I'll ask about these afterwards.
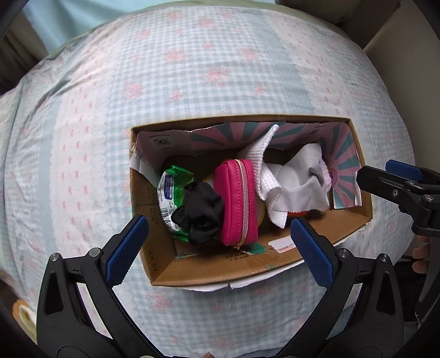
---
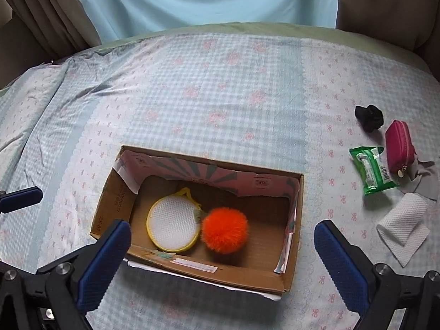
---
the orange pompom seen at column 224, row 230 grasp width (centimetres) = 7
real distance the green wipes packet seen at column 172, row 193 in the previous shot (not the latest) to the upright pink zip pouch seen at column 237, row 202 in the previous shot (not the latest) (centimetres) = 8
